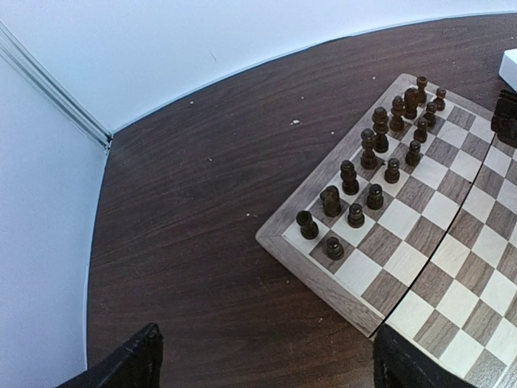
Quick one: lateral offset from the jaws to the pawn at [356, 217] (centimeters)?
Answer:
right: 7.4
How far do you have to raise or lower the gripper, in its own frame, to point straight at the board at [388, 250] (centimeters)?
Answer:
down: 4.1
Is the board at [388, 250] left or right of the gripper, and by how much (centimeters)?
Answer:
right: 10.3
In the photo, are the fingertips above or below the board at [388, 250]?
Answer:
below
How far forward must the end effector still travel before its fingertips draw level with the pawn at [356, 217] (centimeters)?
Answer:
13.3
